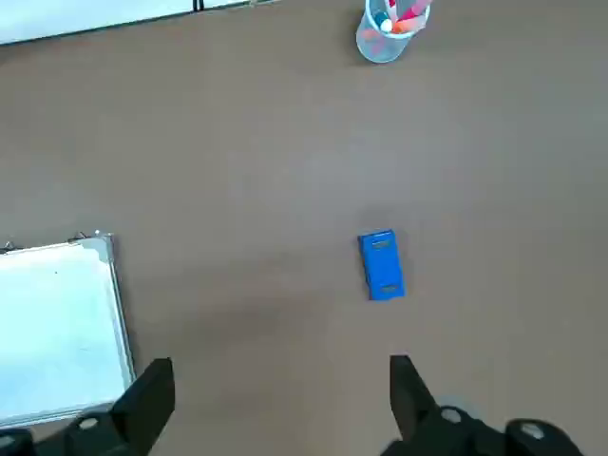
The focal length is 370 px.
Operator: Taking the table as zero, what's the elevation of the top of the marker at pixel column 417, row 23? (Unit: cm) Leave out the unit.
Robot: 9.0
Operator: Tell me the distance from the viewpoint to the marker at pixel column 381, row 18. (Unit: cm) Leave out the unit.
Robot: 52.7
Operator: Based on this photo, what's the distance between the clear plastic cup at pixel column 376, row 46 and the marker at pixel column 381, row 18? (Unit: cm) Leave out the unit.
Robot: 3.8
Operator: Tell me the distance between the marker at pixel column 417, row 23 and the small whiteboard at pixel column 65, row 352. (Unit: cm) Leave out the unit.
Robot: 75.7
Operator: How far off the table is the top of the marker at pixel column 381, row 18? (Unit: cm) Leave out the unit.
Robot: 8.9
